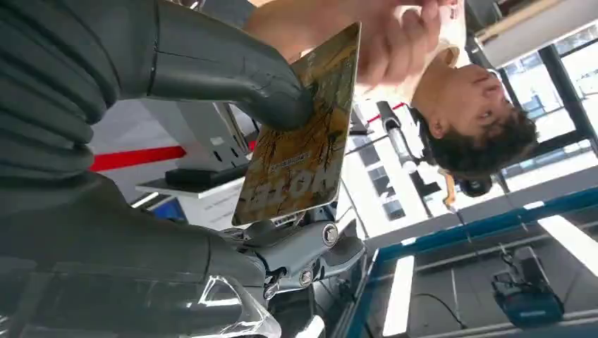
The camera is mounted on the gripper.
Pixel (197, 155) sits 113.7 cm from the camera.
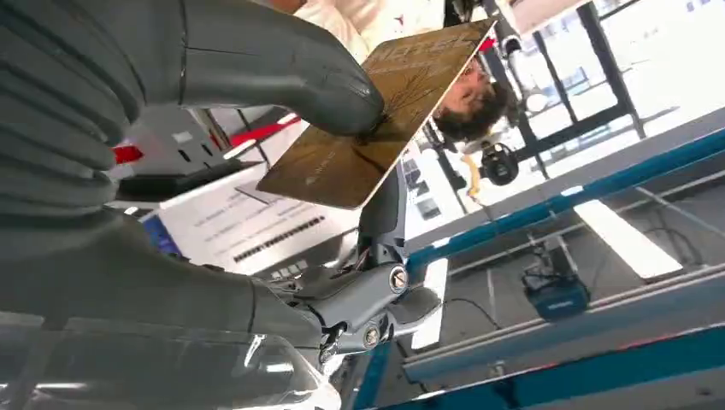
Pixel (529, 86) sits 173.2 cm from the camera.
